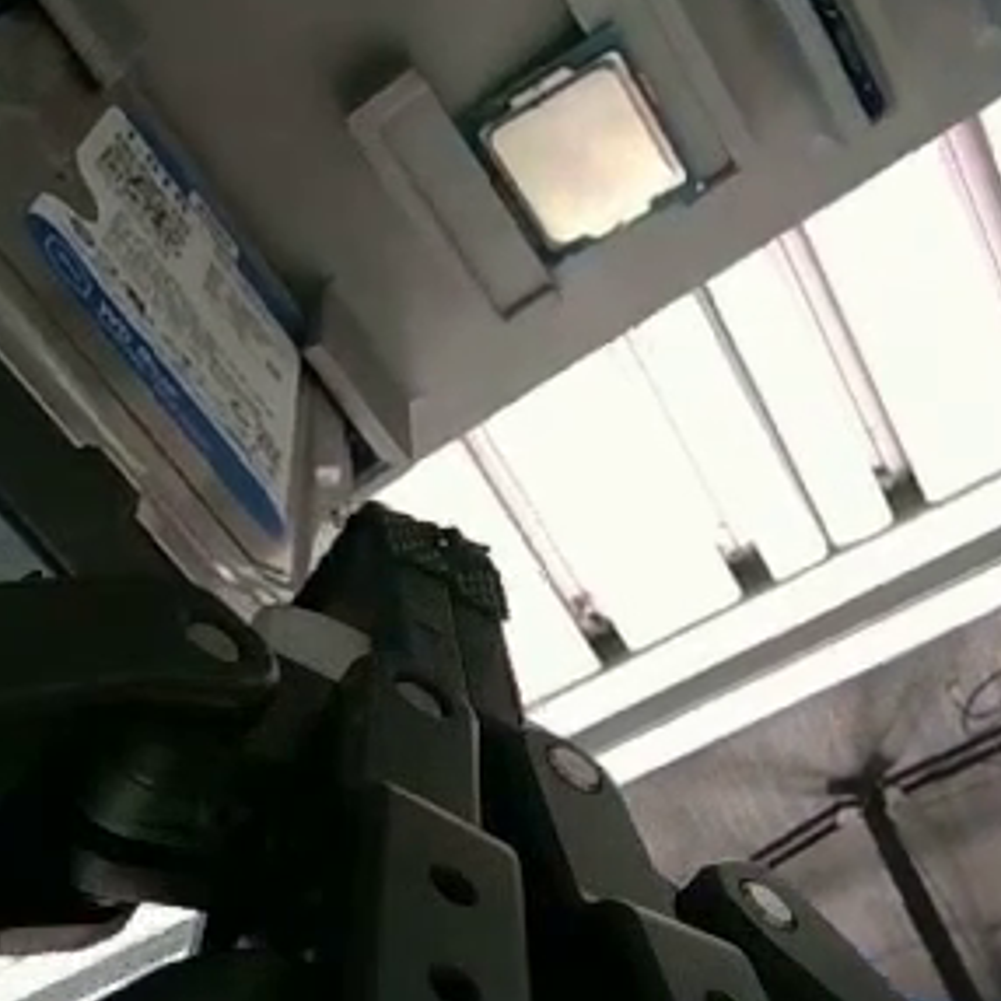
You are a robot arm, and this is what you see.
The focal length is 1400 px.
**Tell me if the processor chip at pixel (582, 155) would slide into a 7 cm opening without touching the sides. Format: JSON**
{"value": true}

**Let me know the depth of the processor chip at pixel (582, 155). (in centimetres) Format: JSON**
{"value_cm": 27.7}

